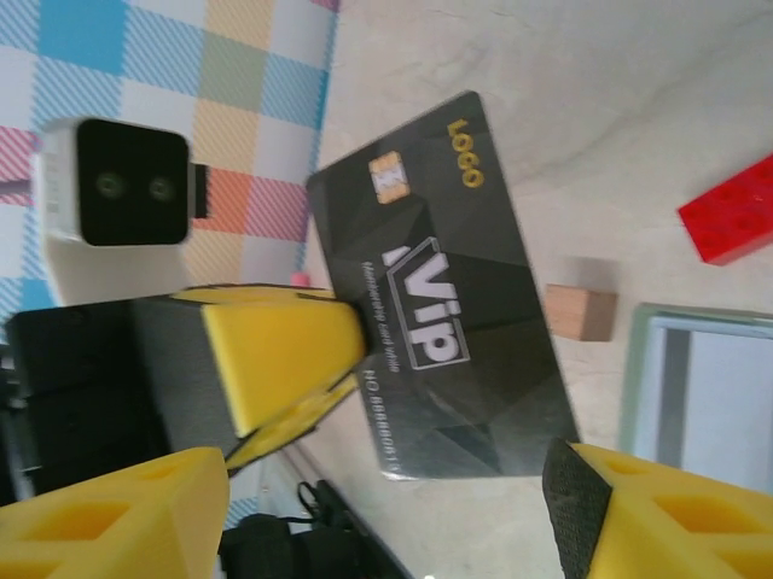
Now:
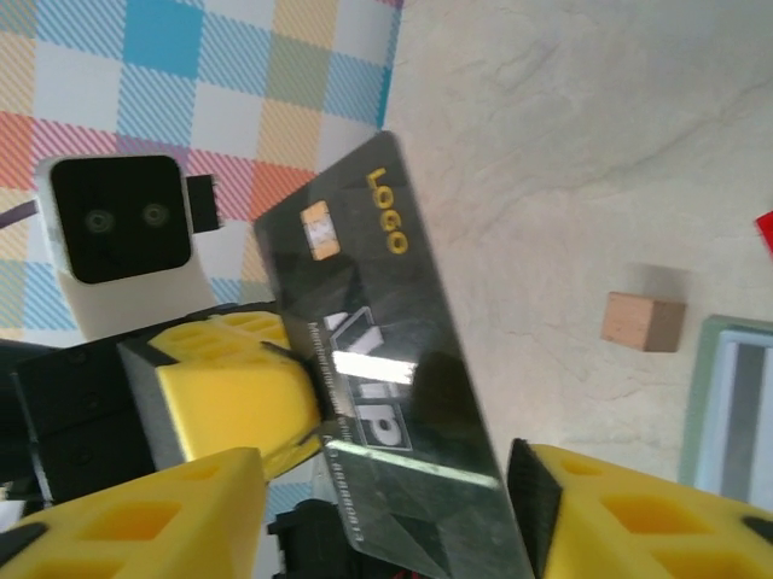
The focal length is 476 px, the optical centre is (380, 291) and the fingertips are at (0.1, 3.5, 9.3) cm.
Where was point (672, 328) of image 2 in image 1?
[605, 318]
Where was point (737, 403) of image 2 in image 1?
[667, 386]
